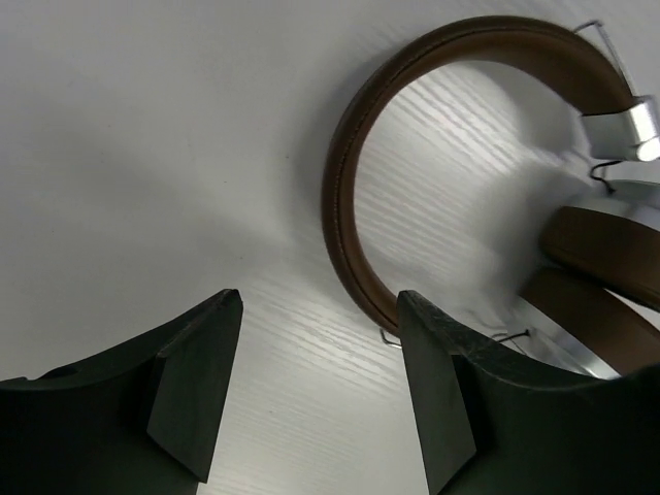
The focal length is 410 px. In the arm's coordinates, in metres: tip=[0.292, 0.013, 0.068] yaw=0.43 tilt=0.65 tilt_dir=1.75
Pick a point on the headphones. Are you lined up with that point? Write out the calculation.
Headphones: pixel (603, 239)
Where the gripper would land if lowered vertically: (301, 256)
Offset right in the image ≈ 0.125 m
Offset up in the image ≈ 0.014 m
Image right, in the arm's axes = (cos(yaw), sin(yaw)) = (cos(0.43), sin(0.43)) = (0.909, 0.417)
Image up, in the arm's axes = (-sin(yaw), cos(yaw)) = (-0.417, 0.909)
Move = offset right × image right + offset up × image up = 0.125 × (0.909, 0.417) + 0.014 × (-0.417, 0.909) = (0.108, 0.065) m
Target = tip + move = (0.292, 0.013) + (0.108, 0.065) = (0.400, 0.078) m
Length of the move = √(0.108² + 0.065²) = 0.126 m
Lined up (within 0.02 m)? 0.126 ≥ 0.02, so no
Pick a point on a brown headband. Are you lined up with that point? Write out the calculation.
Brown headband: pixel (541, 48)
Where the gripper would land if lowered vertically: (301, 256)
Offset right in the image ≈ 0.096 m
Offset up in the image ≈ 0.091 m
Image right, in the arm's axes = (cos(yaw), sin(yaw)) = (cos(0.43), sin(0.43)) = (0.909, 0.417)
Image up, in the arm's axes = (-sin(yaw), cos(yaw)) = (-0.417, 0.909)
Move = offset right × image right + offset up × image up = 0.096 × (0.909, 0.417) + 0.091 × (-0.417, 0.909) = (0.049, 0.123) m
Target = tip + move = (0.292, 0.013) + (0.049, 0.123) = (0.341, 0.136) m
Length of the move = √(0.049² + 0.123²) = 0.132 m
Lined up (within 0.02 m)? 0.132 ≥ 0.02, so no
